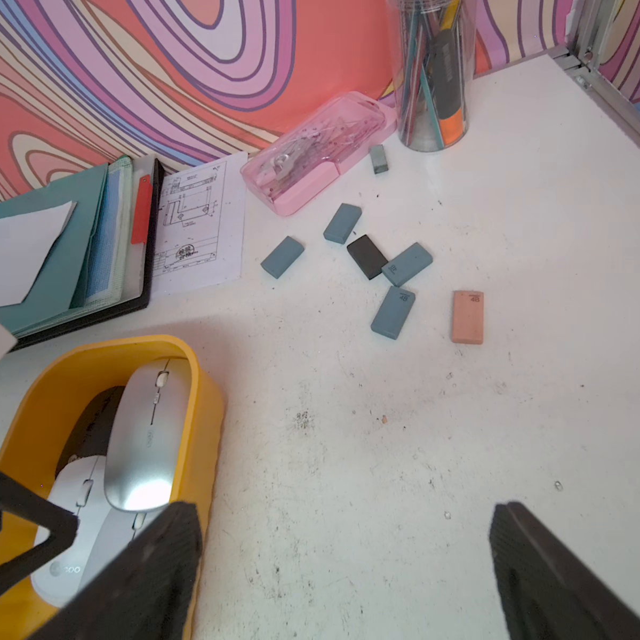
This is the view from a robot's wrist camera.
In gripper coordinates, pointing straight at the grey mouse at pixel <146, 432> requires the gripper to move down.
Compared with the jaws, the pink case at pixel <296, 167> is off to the left.
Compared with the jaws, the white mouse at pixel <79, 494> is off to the left.
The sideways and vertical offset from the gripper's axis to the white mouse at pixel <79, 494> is 21.0 centimeters to the left and 14.6 centimeters down.
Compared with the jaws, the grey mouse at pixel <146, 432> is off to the left.
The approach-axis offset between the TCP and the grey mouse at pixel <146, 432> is 14.1 centimeters.
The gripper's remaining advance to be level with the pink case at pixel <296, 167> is 42.2 centimeters.
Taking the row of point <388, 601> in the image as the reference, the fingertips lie above it.
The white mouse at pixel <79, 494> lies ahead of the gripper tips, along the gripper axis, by 12.5 centimeters.
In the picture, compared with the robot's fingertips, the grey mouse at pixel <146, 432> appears higher.
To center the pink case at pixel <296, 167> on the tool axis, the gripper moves 7.5 centimeters to the left and 4.5 centimeters up.
